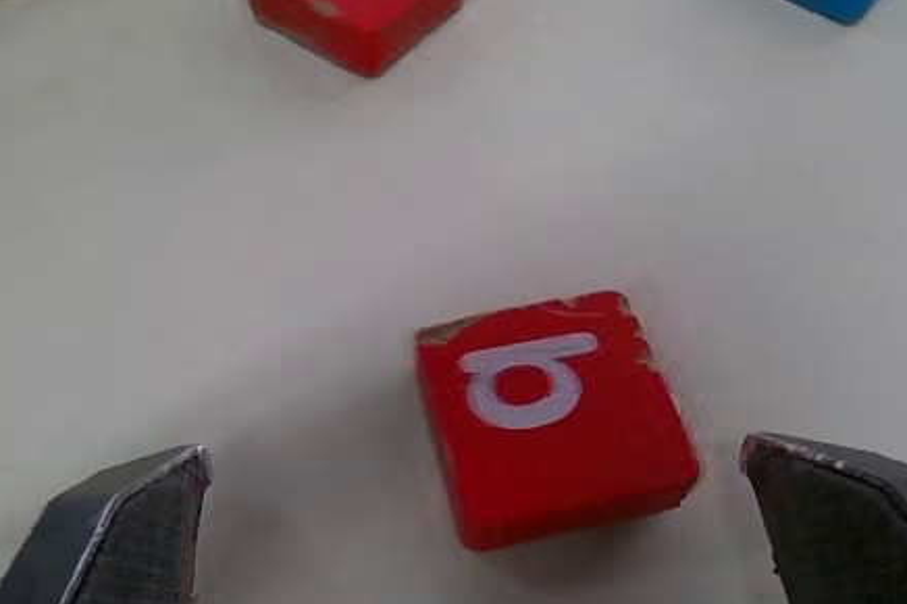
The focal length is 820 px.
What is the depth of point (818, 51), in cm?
14.9
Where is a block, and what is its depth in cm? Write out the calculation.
Position in the image: (560, 432)
Endpoints: (438, 446), (666, 389)
Apparent size = √((666 − 438)² + (446 − 389)²) = 235 px
True size ≈ 3.0 cm
Distance = focal length × true size / apparent size = 820 × 3.0 / 235 = 10.5 cm
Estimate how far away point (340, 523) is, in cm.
10.8
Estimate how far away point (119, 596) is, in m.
0.072
